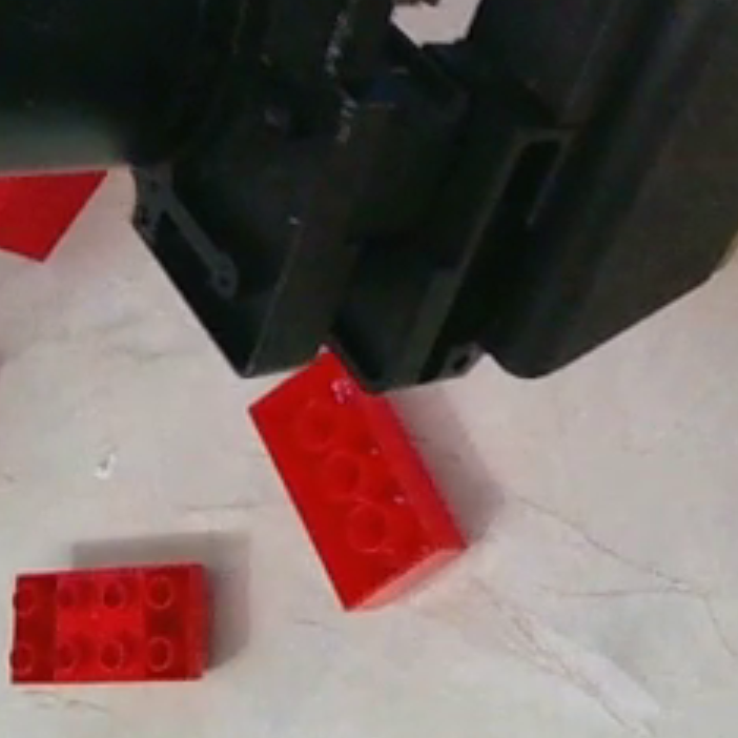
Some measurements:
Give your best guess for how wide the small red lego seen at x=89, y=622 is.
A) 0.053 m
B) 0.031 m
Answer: B
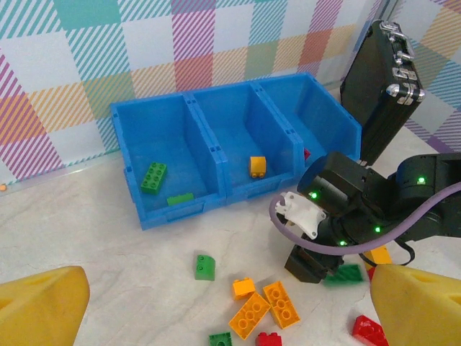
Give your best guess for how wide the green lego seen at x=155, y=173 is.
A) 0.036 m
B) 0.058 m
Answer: A
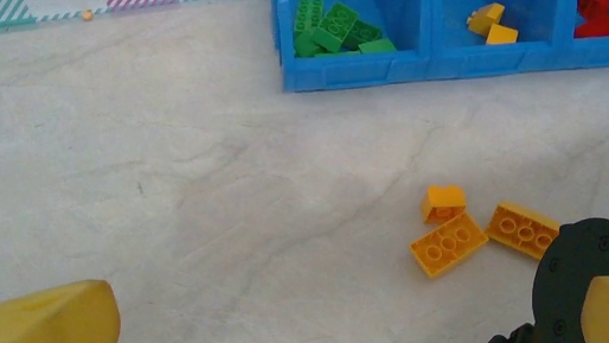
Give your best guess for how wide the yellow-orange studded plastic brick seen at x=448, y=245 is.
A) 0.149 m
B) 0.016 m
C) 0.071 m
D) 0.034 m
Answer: D
